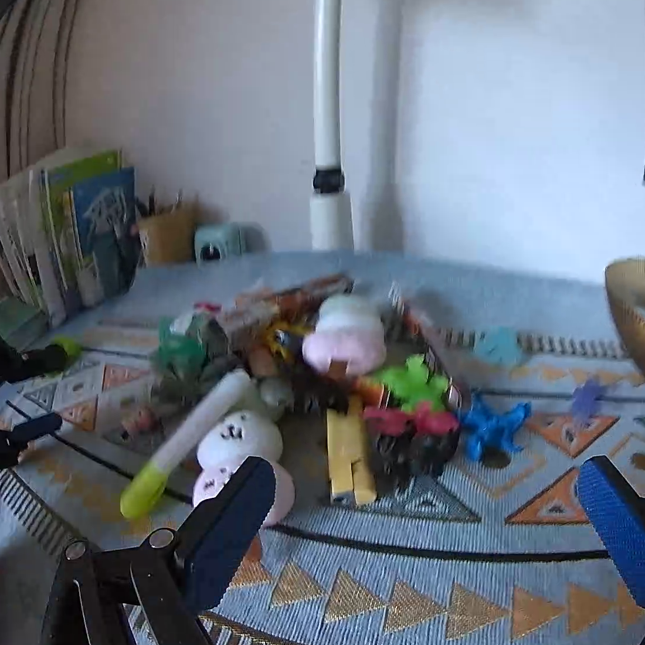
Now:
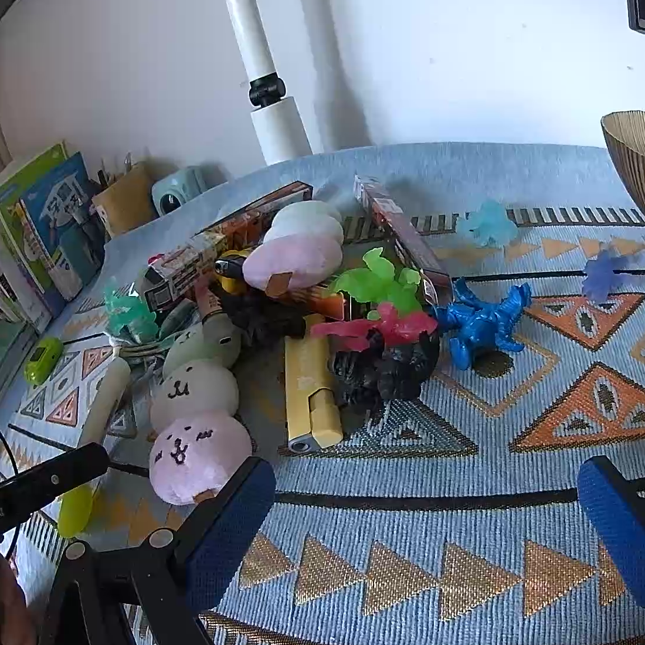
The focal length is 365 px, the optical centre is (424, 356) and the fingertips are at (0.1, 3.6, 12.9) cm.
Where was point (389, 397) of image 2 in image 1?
[417, 473]
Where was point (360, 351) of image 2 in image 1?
[398, 436]
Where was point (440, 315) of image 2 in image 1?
[462, 418]
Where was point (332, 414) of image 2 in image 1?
[368, 479]
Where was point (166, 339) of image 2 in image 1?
[207, 383]
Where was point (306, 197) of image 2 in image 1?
[348, 290]
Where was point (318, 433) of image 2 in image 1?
[357, 492]
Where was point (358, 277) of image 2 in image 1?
[398, 376]
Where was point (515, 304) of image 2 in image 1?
[518, 416]
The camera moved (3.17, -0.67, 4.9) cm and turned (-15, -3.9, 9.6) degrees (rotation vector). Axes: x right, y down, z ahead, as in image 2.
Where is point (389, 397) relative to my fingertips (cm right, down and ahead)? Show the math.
Same point in image 1: (417, 473)
Lens distortion: small
Without the rotation = (417, 473) rotated by (15, 3.9, -9.6) degrees = (453, 372)
Parallax in x = 453 − 389 = 64 px
Pixels from centre = 453 − 424 = 29 px
Depth = (focal length × move right − pixels from centre × move ahead) ÷ parallax = (365 × 3.17 − 29 × 4.9) ÷ 64 = (1157.05 − 142.1) ÷ 64 = 1014.95 ÷ 64 = 15.9 cm
Right of the camera = (x − centre x) × depth ÷ focal length = (389 − 424) × 15.9 ÷ 365 = -1.5 cm
Down from the camera = (y − centre y) × depth ÷ focal length = (397 − 356) × 15.9 ÷ 365 = 1.8 cm
From the fingertips = (right, down, depth) − fingertips = (-1.5, 1.8, 15.9) − (0.1, 3.6, 12.9) = (-1.6, -1.8, 3.0) cm
Is that point where the fingertips would close? no
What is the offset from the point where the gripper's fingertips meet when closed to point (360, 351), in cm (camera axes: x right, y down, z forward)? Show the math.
Same point in image 1: (398, 436)
Lens distortion: small
Without the rotation = (398, 436) rotated by (15, 3.9, -9.6) degrees = (429, 341)
Parallax in x = 429 − 360 = 69 px
Pixels from centre = 429 − 424 = 5 px
Depth = (focal length × move right − pixels from centre × move ahead) ÷ parallax = (365 × 3.17 − 5 × 4.9) ÷ 69 = (1157.05 − 24.5) ÷ 69 = 1132.55 ÷ 69 = 16.4 cm
Right of the camera = (x − centre x) × depth ÷ focal length = (360 − 424) × 16.4 ÷ 365 = -2.9 cm
Down from the camera = (y − centre y) × depth ÷ focal length = (351 − 356) × 16.4 ÷ 365 = -0.2 cm
From the fingertips = (right, down, depth) − fingertips = (-2.9, -0.2, 16.4) − (0.1, 3.6, 12.9) = (-3.0, -3.8, 3.5) cm
Is that point where the fingertips would close? no
